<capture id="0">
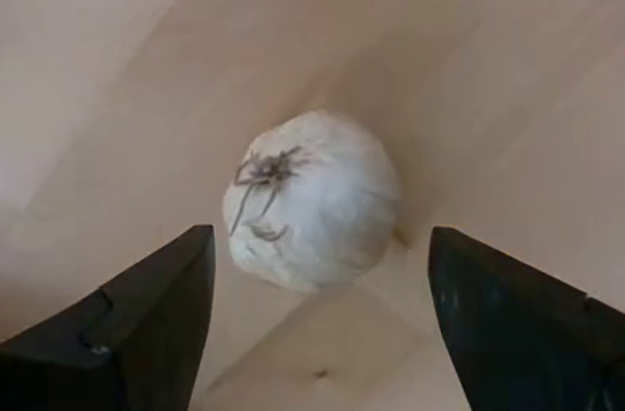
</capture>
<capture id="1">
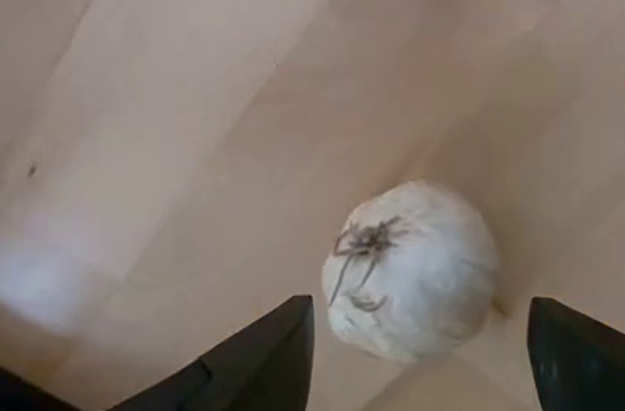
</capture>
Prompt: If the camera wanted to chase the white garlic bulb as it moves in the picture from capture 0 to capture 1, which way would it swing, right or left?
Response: right

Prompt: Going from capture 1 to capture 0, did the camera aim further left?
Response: no

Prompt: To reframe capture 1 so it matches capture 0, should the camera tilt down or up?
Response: down

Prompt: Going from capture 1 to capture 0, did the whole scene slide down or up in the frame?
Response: up

